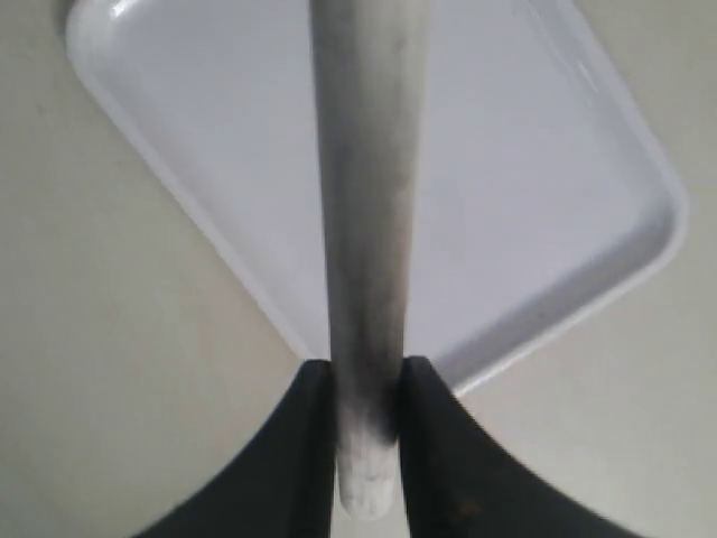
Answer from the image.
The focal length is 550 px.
pixel (547, 296) distance from viewpoint - 28 cm
camera depth of pixel (325, 110) - 7 cm
pixel (620, 497)/pixel (653, 189) farther from lens - pixel (620, 497)
